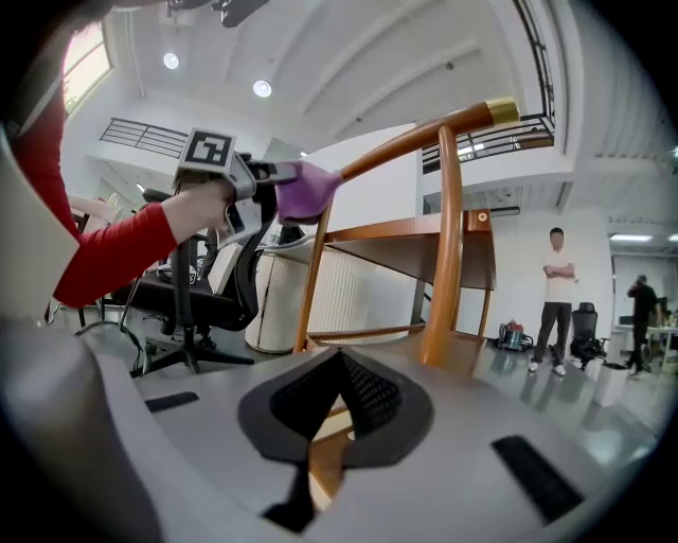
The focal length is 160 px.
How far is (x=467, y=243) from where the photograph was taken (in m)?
0.14

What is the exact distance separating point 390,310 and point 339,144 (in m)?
2.22

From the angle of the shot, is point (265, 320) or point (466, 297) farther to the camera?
point (466, 297)

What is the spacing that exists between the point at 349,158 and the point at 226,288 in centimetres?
176.0

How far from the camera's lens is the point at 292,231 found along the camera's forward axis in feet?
3.12

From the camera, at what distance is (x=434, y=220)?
138 mm

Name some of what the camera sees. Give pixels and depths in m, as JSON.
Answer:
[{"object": "cloth", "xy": [306, 190], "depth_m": 0.279}, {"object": "rail", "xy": [423, 132], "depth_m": 0.136}]

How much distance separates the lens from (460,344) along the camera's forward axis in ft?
1.42

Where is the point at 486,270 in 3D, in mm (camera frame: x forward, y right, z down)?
(224, 259, -1)

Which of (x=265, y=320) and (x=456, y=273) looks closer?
(x=456, y=273)

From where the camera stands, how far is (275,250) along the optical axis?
0.96 meters

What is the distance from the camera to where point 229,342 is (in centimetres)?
100.8

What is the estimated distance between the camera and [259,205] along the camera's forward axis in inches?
8.40

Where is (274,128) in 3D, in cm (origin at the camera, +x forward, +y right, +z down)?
(380.4, -205.7, -448.6)

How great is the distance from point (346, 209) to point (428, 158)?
2571 millimetres

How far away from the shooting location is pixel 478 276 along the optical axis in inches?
11.42

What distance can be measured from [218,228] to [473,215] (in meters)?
0.30

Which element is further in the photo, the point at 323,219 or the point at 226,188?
the point at 323,219
